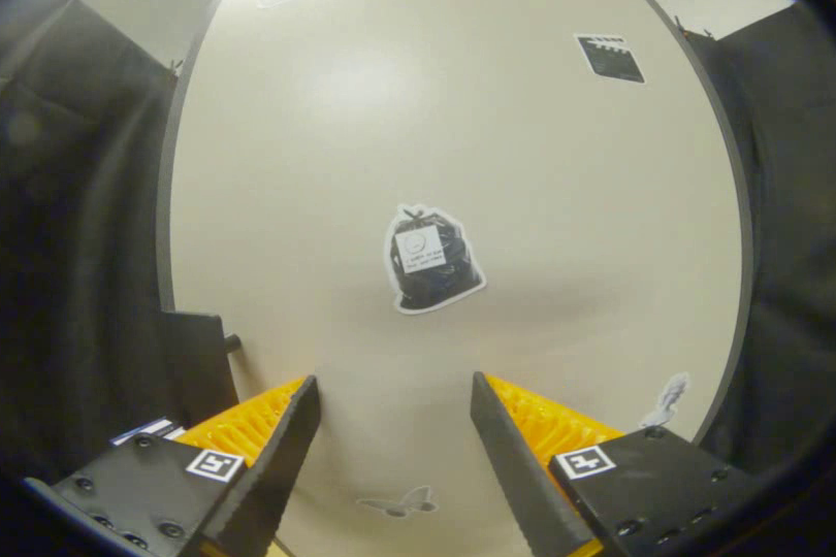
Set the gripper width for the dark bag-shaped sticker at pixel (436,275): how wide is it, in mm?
38mm
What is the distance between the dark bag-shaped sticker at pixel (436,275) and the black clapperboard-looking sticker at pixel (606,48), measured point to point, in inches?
7.9in
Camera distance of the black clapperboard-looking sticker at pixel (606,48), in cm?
15.5cm
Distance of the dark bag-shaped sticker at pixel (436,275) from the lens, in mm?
151mm
